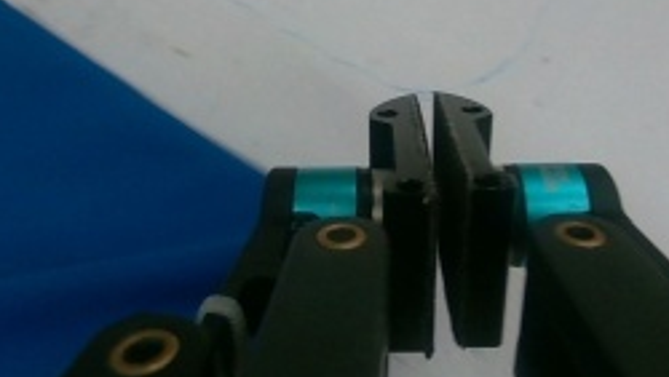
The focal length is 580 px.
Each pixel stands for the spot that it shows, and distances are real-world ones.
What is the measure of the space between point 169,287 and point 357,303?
9.5cm

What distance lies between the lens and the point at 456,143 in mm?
95

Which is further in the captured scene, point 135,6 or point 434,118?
point 135,6

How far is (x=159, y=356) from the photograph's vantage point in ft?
0.202

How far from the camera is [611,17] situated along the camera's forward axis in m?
0.181

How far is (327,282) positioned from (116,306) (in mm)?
96

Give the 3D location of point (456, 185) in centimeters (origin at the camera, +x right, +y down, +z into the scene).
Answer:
(2.0, 0.0, 9.3)

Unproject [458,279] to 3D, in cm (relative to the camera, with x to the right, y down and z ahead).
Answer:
(2.0, 1.4, 9.2)

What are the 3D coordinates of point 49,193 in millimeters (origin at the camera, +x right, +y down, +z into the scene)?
(-74, 1, 155)

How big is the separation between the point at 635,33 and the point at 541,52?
0.032 metres

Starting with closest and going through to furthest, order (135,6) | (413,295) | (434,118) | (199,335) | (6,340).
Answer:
(199,335) < (413,295) < (434,118) < (6,340) < (135,6)

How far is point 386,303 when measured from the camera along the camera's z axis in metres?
0.065

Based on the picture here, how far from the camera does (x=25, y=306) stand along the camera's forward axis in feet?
0.470

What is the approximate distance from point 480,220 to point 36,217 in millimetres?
118

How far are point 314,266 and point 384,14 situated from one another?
0.432 ft

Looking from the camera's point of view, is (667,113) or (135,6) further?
(135,6)

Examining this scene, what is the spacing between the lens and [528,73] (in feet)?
0.571

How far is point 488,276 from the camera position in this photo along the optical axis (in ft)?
0.294

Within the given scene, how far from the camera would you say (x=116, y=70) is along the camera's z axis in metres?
0.179

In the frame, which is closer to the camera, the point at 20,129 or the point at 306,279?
the point at 306,279

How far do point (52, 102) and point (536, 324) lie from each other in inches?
5.83

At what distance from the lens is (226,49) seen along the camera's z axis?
0.181 metres

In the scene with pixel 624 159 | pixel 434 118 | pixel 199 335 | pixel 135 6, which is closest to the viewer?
pixel 199 335
